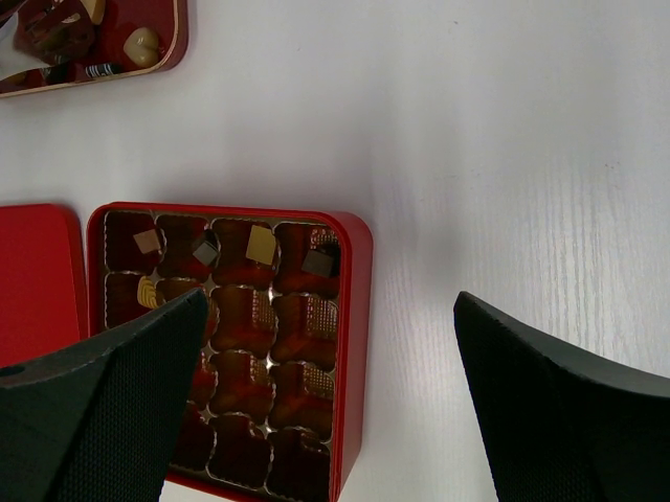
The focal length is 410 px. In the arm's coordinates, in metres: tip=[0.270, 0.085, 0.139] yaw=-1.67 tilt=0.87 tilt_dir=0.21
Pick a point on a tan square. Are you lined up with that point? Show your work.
Tan square: at (262, 248)
Going straight down, the gripper lands at: (396, 268)
Gap right in the image ≈ -0.086 m
Gap up in the image ≈ 0.012 m
Image right, in the arm's axes = (cos(yaw), sin(yaw)) = (cos(-1.67), sin(-1.67)) = (-0.099, -0.995)
Image up, in the arm's axes = (-sin(yaw), cos(yaw)) = (0.995, -0.099)
Move = gap right × image right + gap up × image up = -0.086 × (-0.099, -0.995) + 0.012 × (0.995, -0.099) = (0.020, 0.084) m
Goal = tip + move = (0.270, 0.085) + (0.020, 0.084) = (0.290, 0.169) m
Distance to move = √(0.020² + 0.084²) = 0.086 m
Lined up (within 0.02 m)? 0.086 ≥ 0.02, so no
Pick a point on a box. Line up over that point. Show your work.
Box: at (273, 424)
Going straight down, the gripper lands at: (396, 268)
Gap right in the image ≈ -0.064 m
Gap up in the image ≈ -0.095 m
Image right, in the arm's axes = (cos(yaw), sin(yaw)) = (cos(-1.67), sin(-1.67)) = (-0.099, -0.995)
Image up, in the arm's axes = (-sin(yaw), cos(yaw)) = (0.995, -0.099)
Move = gap right × image right + gap up × image up = -0.064 × (-0.099, -0.995) + (-0.095) × (0.995, -0.099) = (-0.088, 0.073) m
Goal = tip + move = (0.270, 0.085) + (-0.088, 0.073) = (0.182, 0.158) m
Distance to move = √((-0.088)² + 0.073²) = 0.114 m
Lined up before moving (within 0.02 m)? 0.114 ≥ 0.02, so no
